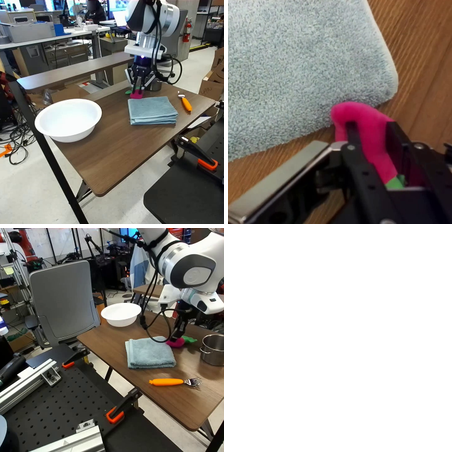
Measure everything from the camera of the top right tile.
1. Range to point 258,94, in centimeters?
16.7 centimeters
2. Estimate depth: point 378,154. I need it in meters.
0.170 meters
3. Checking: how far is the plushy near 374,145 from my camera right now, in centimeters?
16.9 centimeters
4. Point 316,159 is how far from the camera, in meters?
0.113 meters
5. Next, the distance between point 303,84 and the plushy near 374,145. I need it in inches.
2.7 inches
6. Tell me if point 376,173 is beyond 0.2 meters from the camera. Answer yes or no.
no
